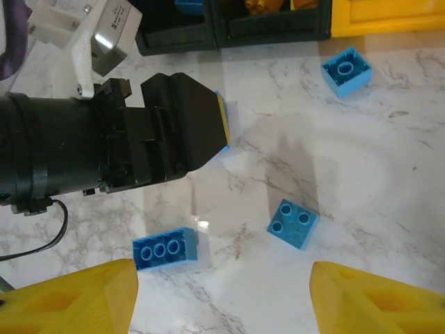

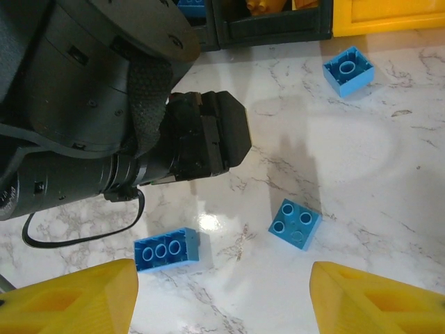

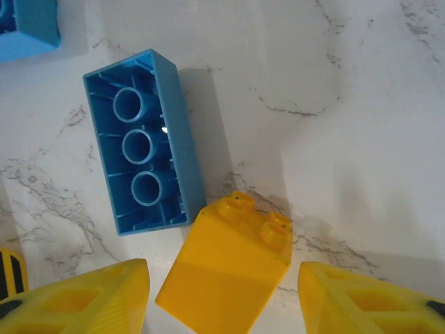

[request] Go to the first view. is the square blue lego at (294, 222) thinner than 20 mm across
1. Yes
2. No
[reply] 2
